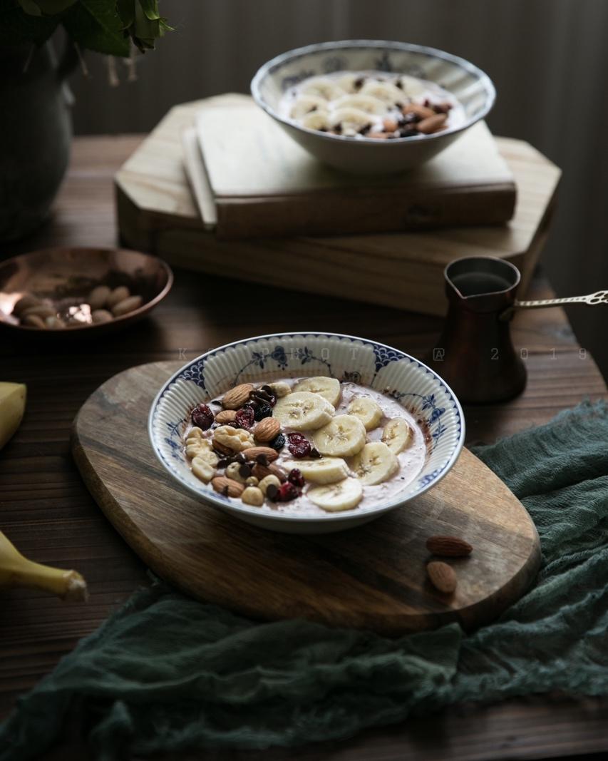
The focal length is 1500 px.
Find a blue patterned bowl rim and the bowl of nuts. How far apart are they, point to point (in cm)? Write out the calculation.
Blue patterned bowl rim: at (323, 518), depth ~ 72.1 cm
Bowl of nuts: at (306, 431), depth ~ 79.3 cm
Offset across the image ~ 4.0 cm
Depth offset = 79.3 - 72.1 = 7.2 cm
Straight-line distance = sqrt(offset across the image**2 + depth offset**2) = sqrt(4.0**2 + 7.2**2) = 8.2 cm
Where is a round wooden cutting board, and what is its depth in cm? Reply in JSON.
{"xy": [304, 564], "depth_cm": 75.0}
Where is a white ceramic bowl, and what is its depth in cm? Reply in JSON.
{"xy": [301, 364], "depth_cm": 84.4}
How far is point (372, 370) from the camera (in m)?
0.835
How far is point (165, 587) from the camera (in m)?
0.752
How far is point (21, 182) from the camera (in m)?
1.011
